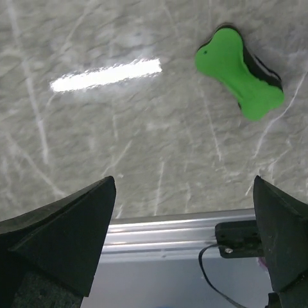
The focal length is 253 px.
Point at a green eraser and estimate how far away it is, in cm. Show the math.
Pixel: (240, 71)
Endpoints: (208, 40), (276, 107)
Size in pixels = sqrt((276 - 208)**2 + (107 - 40)**2) = 95 px
Physical size ~ 7.3 cm
Distance = focal length * physical size / size in pixels = 253 * 7.3 / 95 = 19.4 cm
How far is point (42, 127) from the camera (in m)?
0.250
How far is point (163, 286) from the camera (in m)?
0.441
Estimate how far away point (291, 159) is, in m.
0.253
